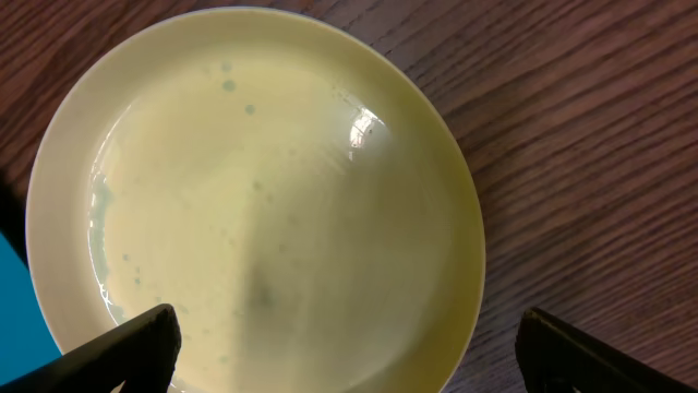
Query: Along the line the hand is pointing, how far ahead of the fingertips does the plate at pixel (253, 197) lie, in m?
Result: 0.073 meters
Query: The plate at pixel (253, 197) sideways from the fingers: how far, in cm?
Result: left by 4.2 centimeters
